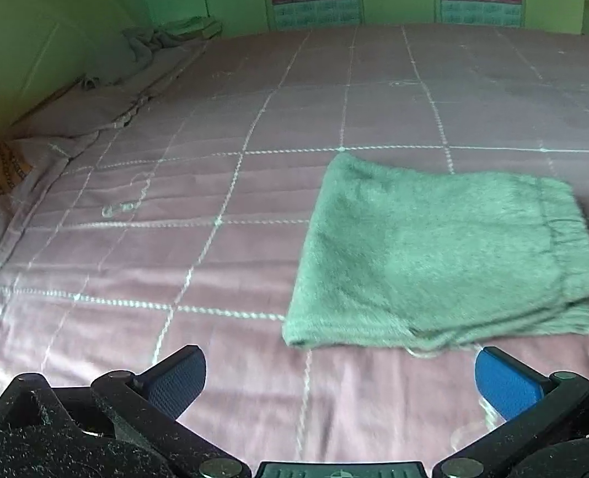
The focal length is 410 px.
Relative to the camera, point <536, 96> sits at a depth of 675 mm.
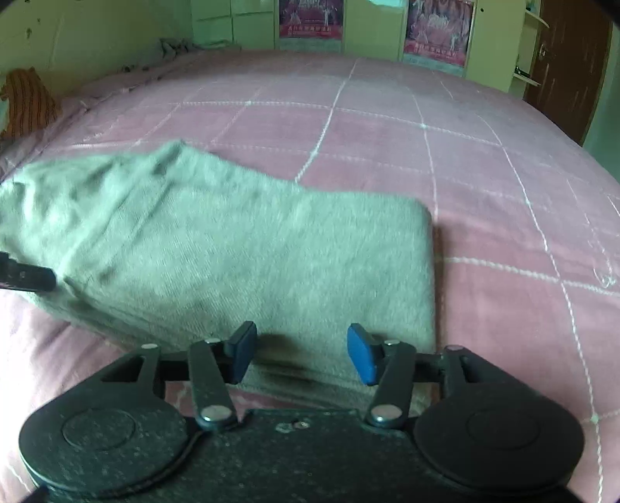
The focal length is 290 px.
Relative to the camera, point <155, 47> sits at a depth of 876 mm.
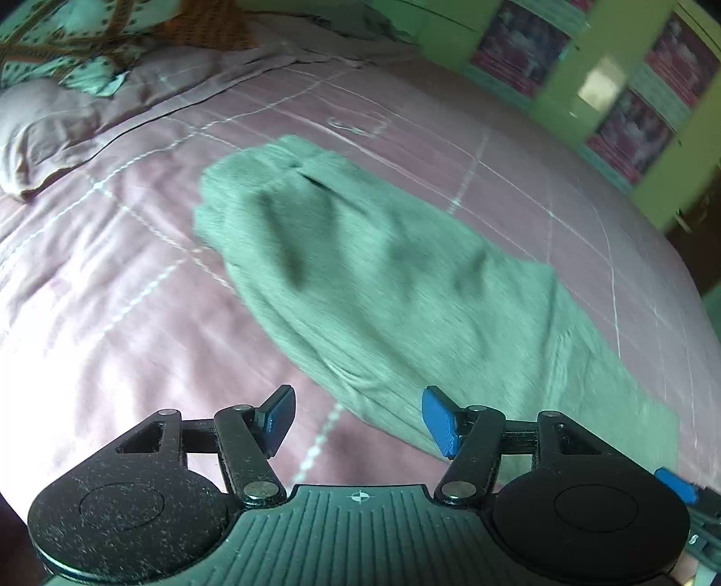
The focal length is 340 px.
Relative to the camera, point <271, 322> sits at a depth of 209 mm.
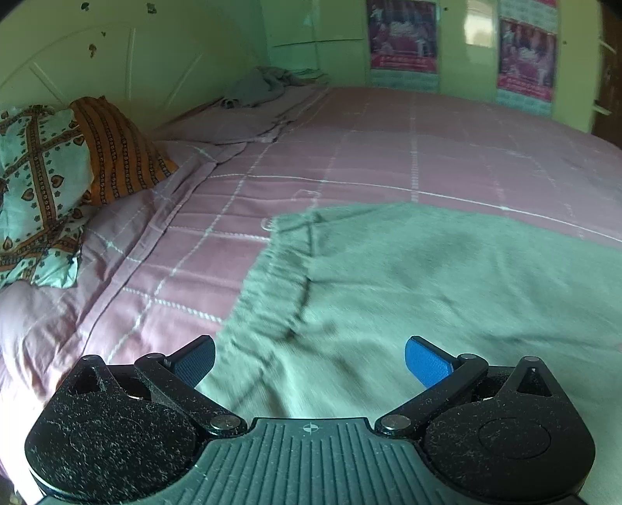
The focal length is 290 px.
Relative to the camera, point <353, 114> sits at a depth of 747 mm.
